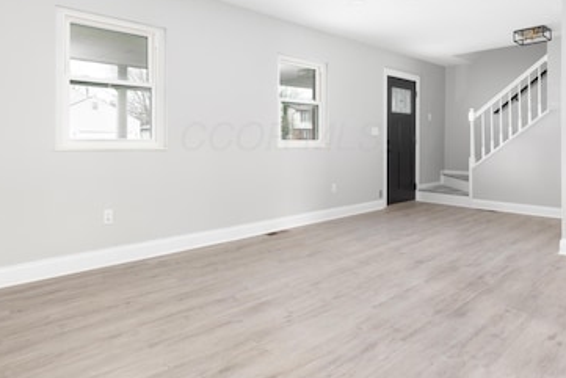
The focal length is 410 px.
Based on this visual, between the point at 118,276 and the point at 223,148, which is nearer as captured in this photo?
the point at 118,276

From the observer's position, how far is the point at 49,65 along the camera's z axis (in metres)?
3.18

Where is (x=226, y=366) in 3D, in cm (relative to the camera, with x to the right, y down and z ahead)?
(-28, 86, 216)

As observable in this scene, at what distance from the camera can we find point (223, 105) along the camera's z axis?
174 inches

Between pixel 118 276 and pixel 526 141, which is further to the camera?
pixel 526 141

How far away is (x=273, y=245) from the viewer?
446 centimetres

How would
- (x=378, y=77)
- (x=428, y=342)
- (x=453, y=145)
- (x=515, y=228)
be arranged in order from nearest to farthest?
(x=428, y=342) → (x=515, y=228) → (x=378, y=77) → (x=453, y=145)

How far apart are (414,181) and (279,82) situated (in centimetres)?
381

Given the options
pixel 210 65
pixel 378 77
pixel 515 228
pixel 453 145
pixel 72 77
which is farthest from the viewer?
pixel 453 145

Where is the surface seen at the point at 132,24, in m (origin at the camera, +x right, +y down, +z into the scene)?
(-1.41, -1.55, 3.64)

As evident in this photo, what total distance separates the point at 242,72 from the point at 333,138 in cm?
185

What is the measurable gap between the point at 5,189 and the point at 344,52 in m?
4.58

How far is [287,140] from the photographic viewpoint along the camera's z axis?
17.4ft

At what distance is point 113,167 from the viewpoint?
3.67 metres

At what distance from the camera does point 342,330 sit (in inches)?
100

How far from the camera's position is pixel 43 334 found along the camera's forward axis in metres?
2.48

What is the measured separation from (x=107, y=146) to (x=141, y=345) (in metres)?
1.93

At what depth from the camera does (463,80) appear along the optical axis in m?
8.20

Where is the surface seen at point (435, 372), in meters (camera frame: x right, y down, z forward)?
(0.73, 0.86, 2.10)

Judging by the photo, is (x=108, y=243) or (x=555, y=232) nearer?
(x=108, y=243)

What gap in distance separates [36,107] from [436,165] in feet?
23.9

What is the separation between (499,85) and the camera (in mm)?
7679

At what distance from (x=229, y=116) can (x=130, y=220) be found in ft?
4.97
